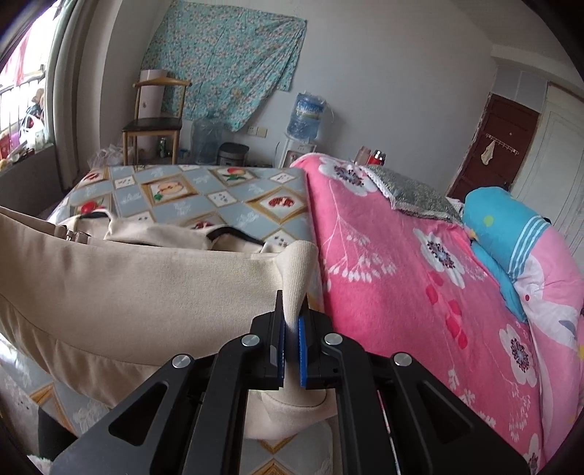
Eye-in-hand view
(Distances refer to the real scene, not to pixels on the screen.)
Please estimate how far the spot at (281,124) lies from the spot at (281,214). 166.3 cm or so.
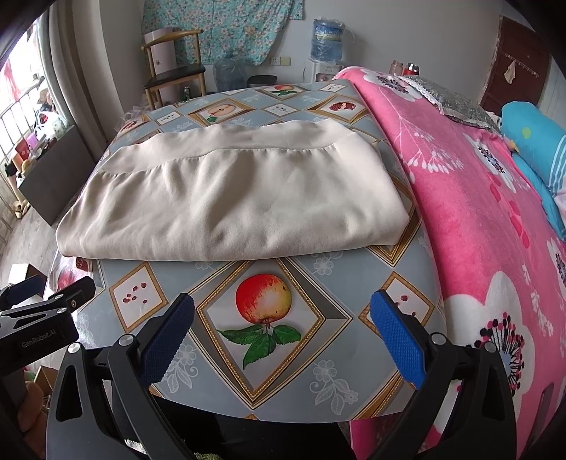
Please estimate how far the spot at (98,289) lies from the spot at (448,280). 46.8 cm or so.
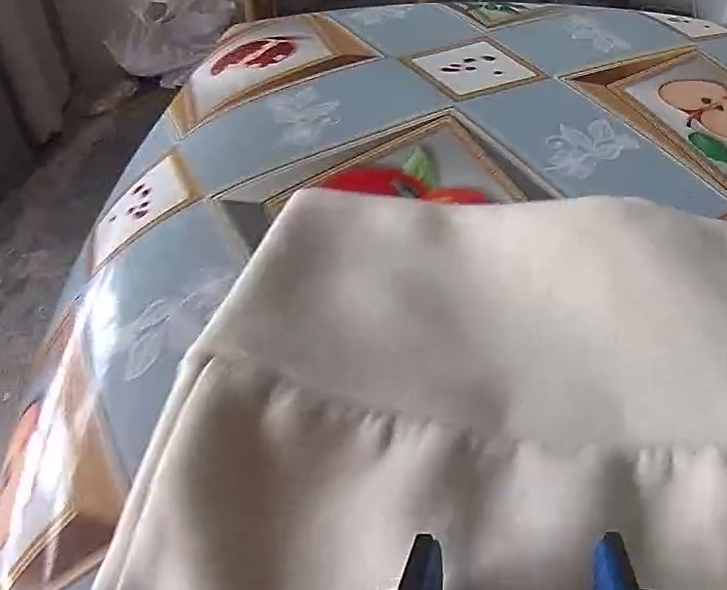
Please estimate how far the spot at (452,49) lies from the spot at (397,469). 30.0 cm or so.
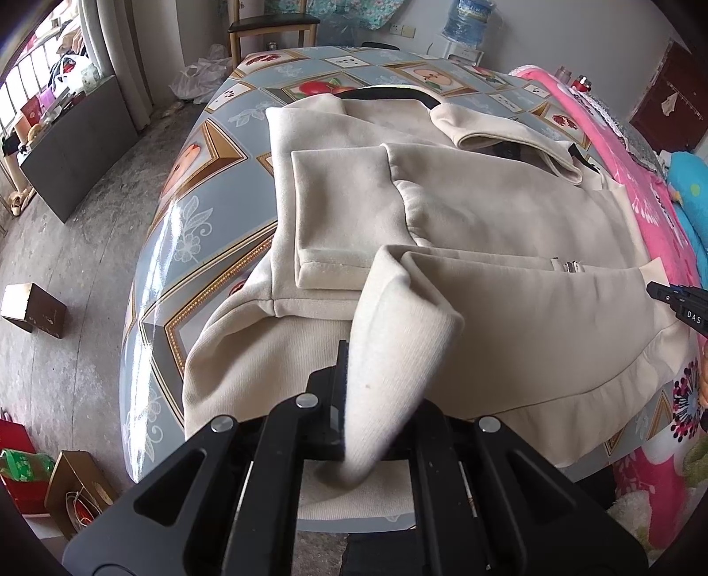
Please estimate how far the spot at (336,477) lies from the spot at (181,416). 10.4 cm or so.
